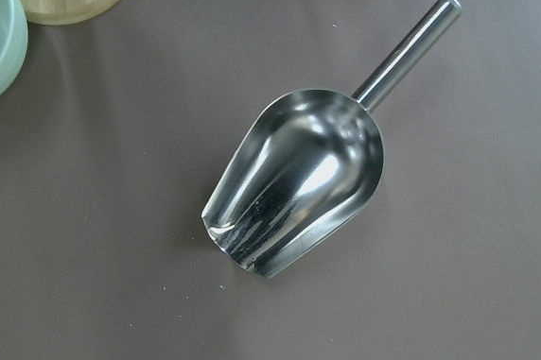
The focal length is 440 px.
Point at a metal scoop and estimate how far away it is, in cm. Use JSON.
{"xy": [296, 182], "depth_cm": 31.4}
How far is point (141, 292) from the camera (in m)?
0.34
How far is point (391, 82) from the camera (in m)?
0.30
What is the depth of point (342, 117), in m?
0.31
